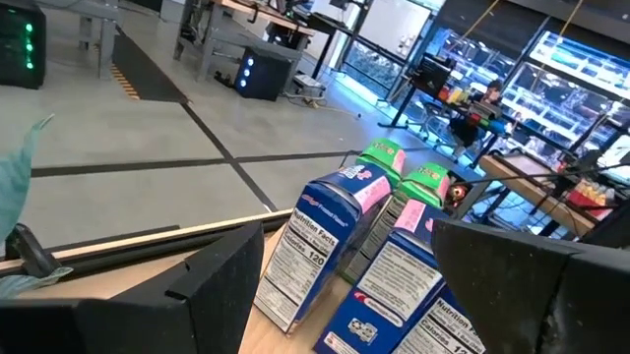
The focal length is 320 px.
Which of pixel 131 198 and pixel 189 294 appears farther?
pixel 131 198

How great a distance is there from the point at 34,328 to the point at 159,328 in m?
0.018

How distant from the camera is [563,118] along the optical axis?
2.992 m

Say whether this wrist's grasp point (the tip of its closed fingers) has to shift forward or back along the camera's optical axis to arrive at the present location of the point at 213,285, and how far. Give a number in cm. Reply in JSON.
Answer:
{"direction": "back", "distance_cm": 4.0}

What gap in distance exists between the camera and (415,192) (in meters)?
0.258

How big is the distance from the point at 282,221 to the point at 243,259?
0.443 meters

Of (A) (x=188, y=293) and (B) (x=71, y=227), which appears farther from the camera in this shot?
(B) (x=71, y=227)

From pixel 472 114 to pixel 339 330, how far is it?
319.4 centimetres

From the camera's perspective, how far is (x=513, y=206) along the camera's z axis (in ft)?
7.919

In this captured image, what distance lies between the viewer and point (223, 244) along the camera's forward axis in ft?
0.278

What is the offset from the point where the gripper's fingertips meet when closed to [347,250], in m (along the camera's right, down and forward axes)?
(0.012, 0.033, 0.125)

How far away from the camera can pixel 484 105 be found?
9.630 ft

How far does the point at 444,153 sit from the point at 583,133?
47.92 inches

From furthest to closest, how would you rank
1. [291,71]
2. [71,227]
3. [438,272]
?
1. [291,71]
2. [71,227]
3. [438,272]

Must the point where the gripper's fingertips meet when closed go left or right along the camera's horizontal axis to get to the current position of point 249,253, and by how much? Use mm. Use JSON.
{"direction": "left", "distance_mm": 30}

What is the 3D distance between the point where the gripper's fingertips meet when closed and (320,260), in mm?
107

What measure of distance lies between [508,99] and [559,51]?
57.8cm

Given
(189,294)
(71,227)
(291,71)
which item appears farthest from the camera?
(291,71)

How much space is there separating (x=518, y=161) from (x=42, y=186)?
92.28 inches

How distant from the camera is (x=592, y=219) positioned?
1.477 meters

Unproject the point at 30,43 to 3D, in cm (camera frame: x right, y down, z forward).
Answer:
(-154.3, -72.6, 169.4)

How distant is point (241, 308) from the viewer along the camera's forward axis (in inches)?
3.35

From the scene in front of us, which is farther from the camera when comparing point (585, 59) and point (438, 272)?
point (585, 59)

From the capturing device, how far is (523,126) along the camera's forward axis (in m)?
3.131

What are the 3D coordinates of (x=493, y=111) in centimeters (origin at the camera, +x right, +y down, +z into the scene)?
(161.3, -62.2, 291.3)

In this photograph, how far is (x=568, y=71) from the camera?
9.715 ft

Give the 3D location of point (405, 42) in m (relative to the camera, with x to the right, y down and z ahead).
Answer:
(0.906, -1.426, 3.314)
